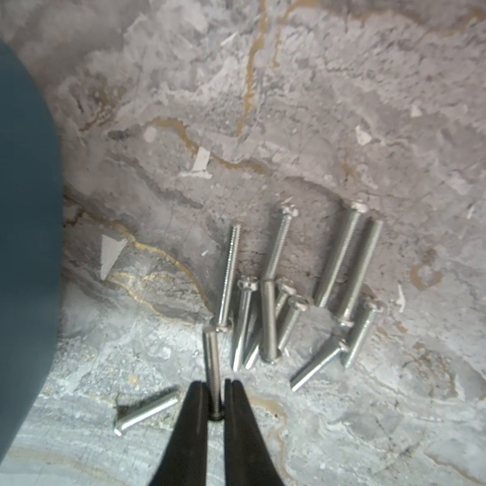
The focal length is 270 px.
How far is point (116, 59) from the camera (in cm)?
9.0
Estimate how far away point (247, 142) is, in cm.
9.9
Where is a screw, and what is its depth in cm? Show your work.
Pixel: (356, 208)
Opposite edges: (315, 303), (360, 201)
Apparent size = sqrt((360 - 315)^2 + (303 - 201)^2) = 111 px
Physical size ≈ 4.3 cm
Depth = focal length * physical size / apparent size = 270 * 4.3 / 111 = 10.5 cm
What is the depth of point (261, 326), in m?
0.120
